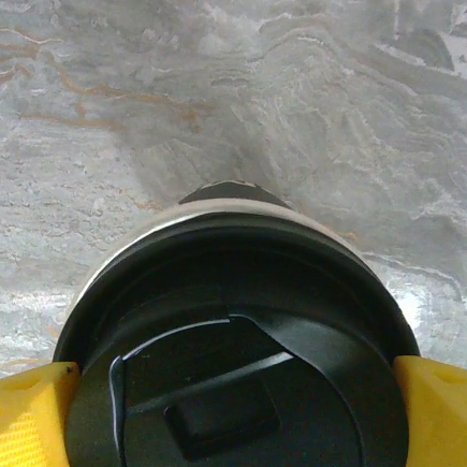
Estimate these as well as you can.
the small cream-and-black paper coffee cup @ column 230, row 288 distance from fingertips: 0.026 meters.
